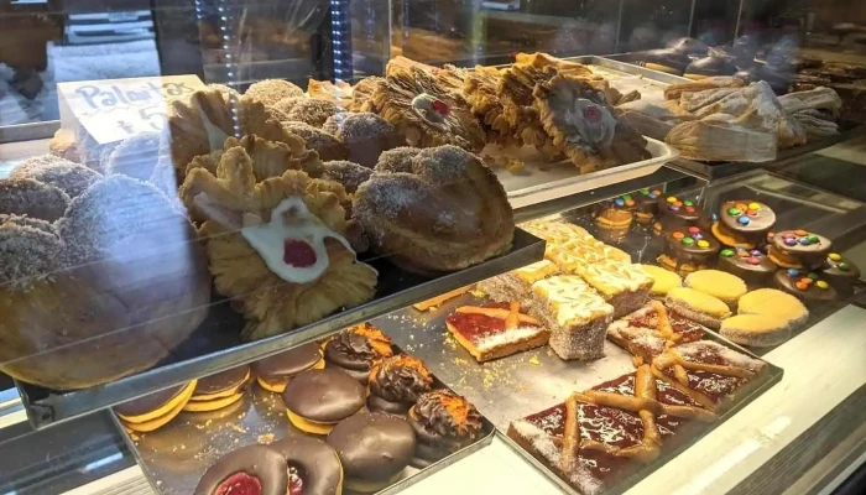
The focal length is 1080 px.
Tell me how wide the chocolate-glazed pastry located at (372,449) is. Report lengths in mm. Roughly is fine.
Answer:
64
